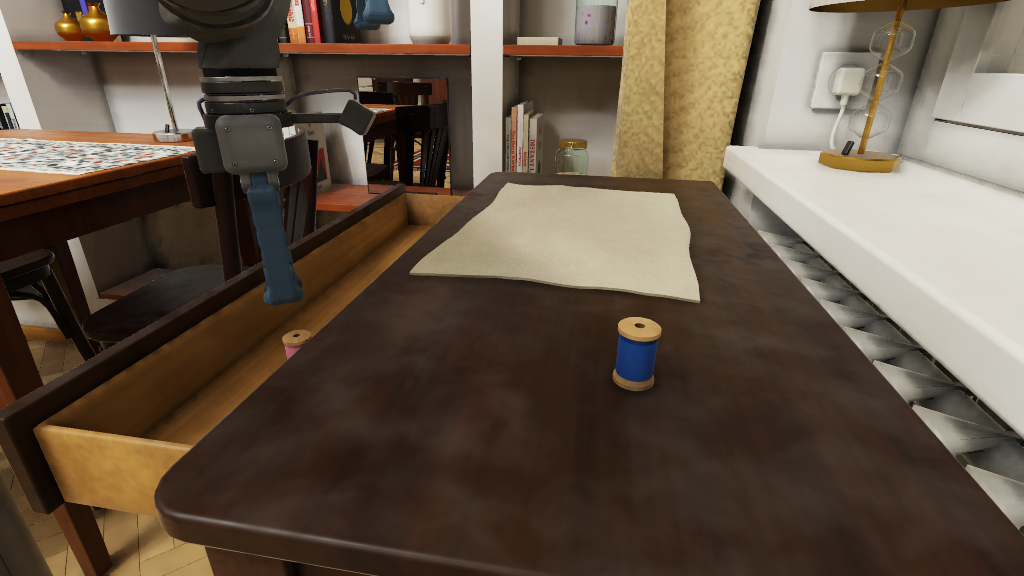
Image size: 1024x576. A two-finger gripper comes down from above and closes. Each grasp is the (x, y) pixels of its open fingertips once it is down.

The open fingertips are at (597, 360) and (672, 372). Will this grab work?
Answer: Yes

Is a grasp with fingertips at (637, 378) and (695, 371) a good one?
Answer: No

